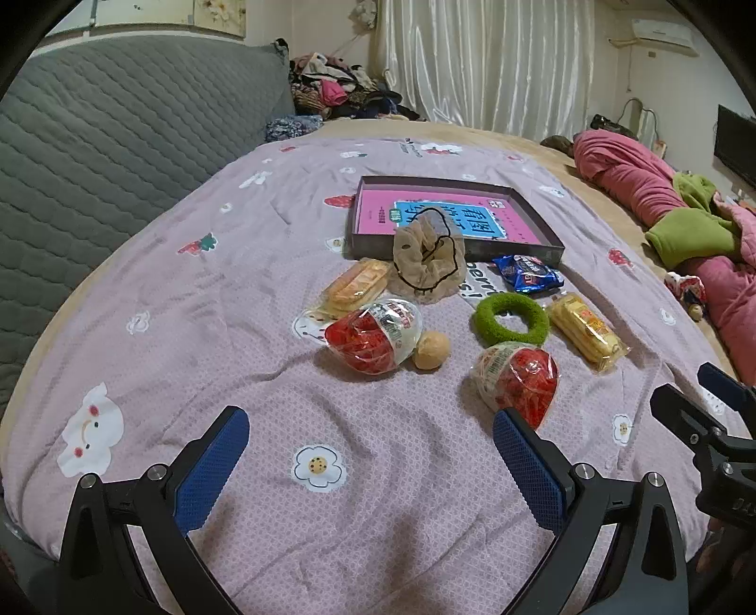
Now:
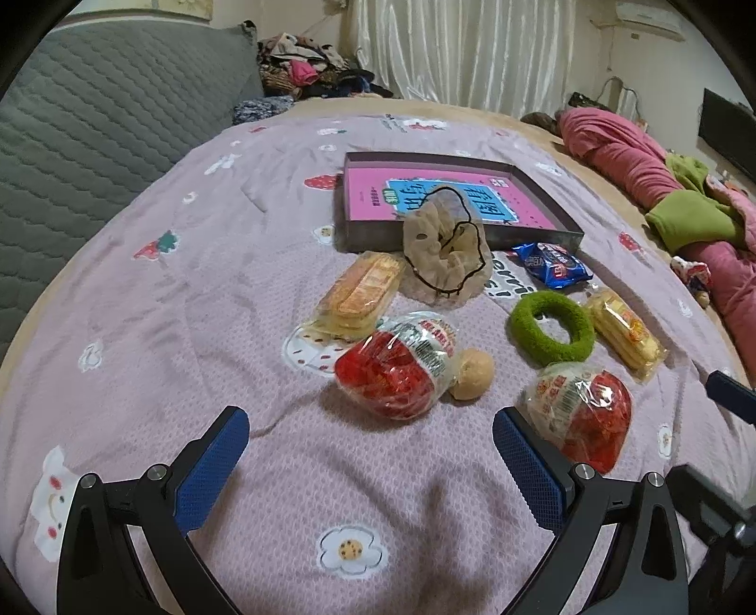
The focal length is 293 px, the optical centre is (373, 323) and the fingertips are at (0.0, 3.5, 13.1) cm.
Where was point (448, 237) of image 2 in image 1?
[431, 249]
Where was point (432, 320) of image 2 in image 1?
[397, 303]
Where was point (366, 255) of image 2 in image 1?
[363, 260]
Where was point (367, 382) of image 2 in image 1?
[345, 342]
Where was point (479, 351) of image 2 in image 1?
[439, 333]
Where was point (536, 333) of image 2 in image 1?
[491, 322]
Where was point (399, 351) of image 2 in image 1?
[368, 320]
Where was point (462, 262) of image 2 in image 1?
[439, 268]
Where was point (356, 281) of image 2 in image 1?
[351, 278]
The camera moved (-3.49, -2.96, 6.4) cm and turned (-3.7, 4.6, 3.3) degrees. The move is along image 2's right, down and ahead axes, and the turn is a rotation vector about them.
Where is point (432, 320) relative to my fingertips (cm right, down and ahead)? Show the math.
Same point in image 1: (397, 303)
Lens distortion: small
Without the rotation = (397, 303) rotated by (3.7, -4.6, -3.3) degrees = (372, 283)
Shift in x = 372 − 432 = -60 px
Pixels from centre = 372 − 373 = -1 px
Depth = (focal length × move right − pixels from centre × move ahead) ÷ shift = (293 × (-3.49) − (-1) × 6.4) ÷ (-60) = (-1022.57 − (-6.4)) ÷ (-60) = -1016.17 ÷ (-60) = 16.9 cm
Right of the camera = (x − centre x) × depth ÷ focal length = (432 − 373) × 16.9 ÷ 293 = 3.4 cm
Down from the camera = (y − centre y) × depth ÷ focal length = (320 − 323) × 16.9 ÷ 293 = -0.2 cm
Offset = (right, down, depth) − fingertips = (3.4, -0.2, 16.9) − (0.0, 3.5, 13.1) = (3.4, -3.7, 3.8) cm
Between the fingers? no
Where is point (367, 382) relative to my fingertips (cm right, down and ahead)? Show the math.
Same point in image 1: (345, 342)
Lens distortion: small
Without the rotation = (345, 342) rotated by (3.7, -4.6, -3.3) degrees = (322, 325)
Shift in y = 325 − 382 = -57 px
Pixels from centre = 325 − 323 = 2 px
Depth = (focal length × move down − pixels from centre × move ahead) ÷ shift = (293 × (-2.96) − 2 × 6.4) ÷ (-57) = (-867.28 − 12.8) ÷ (-57) = -880.08 ÷ (-57) = 15.4 cm
Right of the camera = (x − centre x) × depth ÷ focal length = (367 − 373) × 15.4 ÷ 293 = -0.3 cm
Down from the camera = (y − centre y) × depth ÷ focal length = (382 − 323) × 15.4 ÷ 293 = 3.1 cm
Offset = (right, down, depth) − fingertips = (-0.3, 3.1, 15.4) − (0.0, 3.5, 13.1) = (-0.3, -0.4, 2.3) cm
Between the fingers? no
